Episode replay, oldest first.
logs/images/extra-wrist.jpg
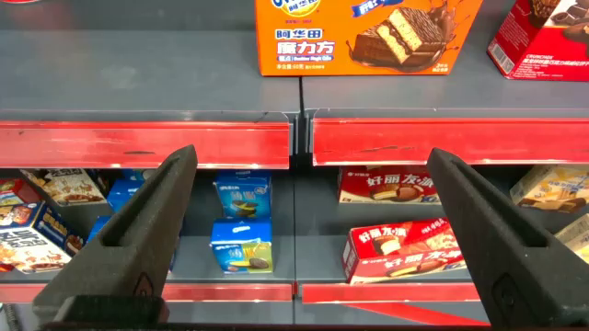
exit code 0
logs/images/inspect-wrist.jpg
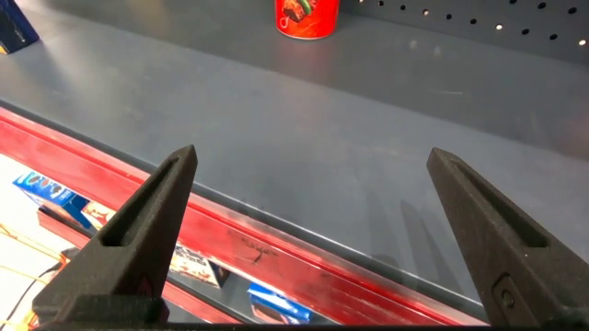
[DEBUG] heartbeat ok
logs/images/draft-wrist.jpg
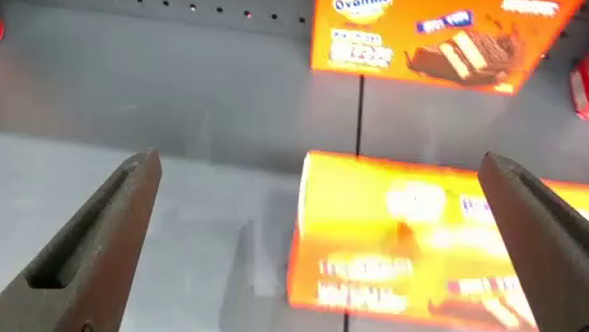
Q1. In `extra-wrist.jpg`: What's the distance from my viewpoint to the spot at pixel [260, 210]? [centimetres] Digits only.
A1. 63.3

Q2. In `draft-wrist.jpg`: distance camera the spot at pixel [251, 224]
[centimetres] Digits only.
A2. 29.8

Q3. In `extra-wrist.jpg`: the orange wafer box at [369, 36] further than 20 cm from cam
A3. yep

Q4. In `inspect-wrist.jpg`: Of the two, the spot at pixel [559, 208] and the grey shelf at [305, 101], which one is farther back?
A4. grey shelf at [305, 101]

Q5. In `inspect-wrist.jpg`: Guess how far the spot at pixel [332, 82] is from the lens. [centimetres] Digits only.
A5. 29.1

